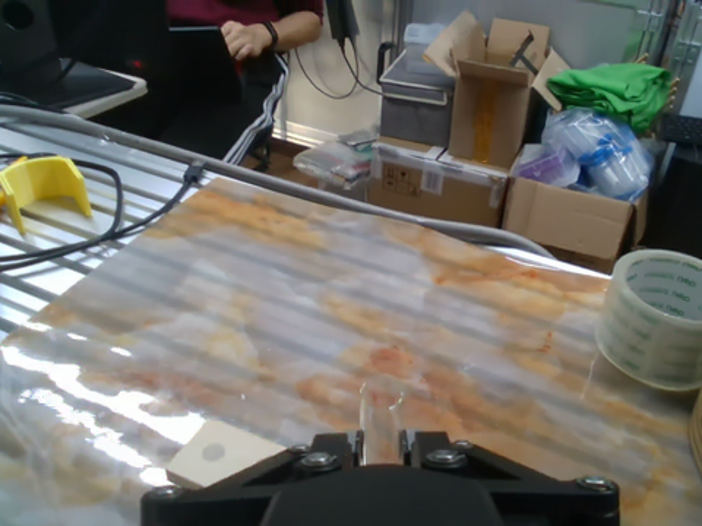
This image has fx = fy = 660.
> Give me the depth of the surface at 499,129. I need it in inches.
66.1in
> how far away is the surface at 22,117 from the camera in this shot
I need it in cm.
78.8cm
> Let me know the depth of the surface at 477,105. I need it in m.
1.659m
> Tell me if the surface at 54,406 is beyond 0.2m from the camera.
yes
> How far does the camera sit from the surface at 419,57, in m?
1.785m
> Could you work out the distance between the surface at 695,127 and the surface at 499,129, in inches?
19.7in
